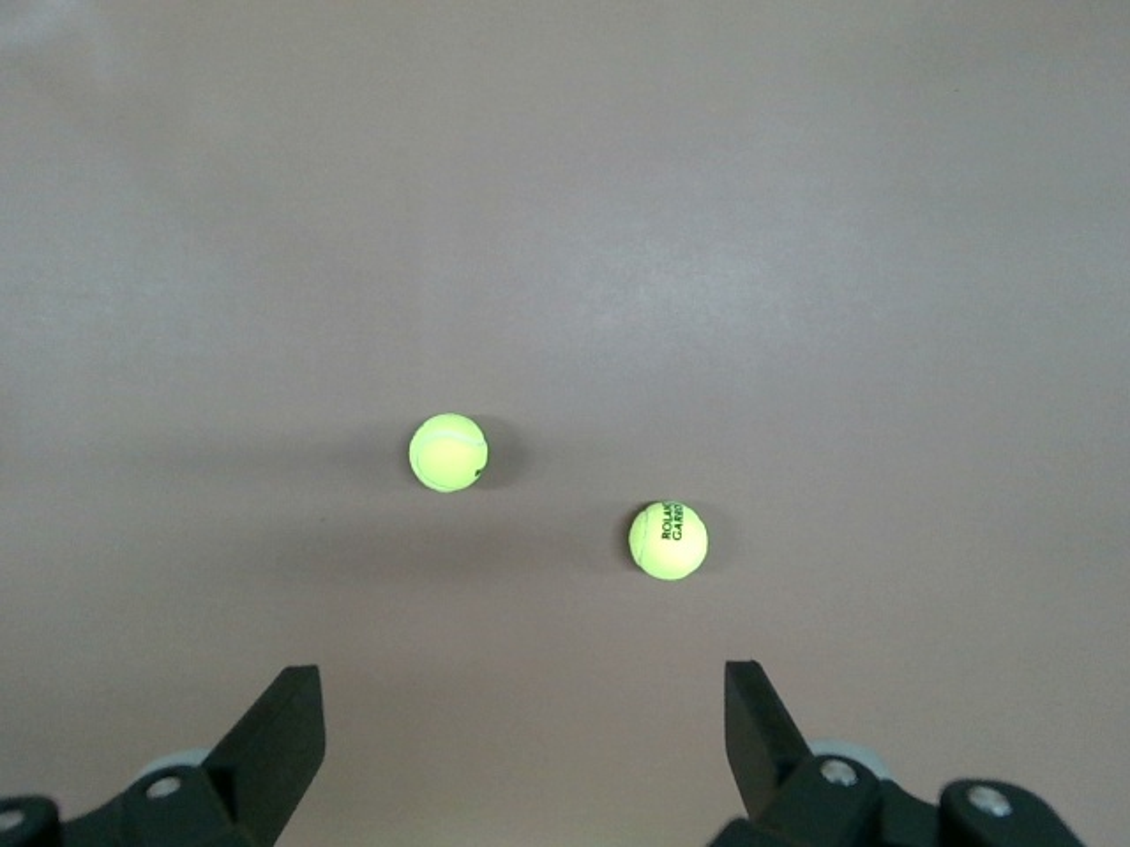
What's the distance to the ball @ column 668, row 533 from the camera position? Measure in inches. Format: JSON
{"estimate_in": 23.0}
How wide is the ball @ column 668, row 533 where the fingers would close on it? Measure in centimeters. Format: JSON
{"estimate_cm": 6.7}
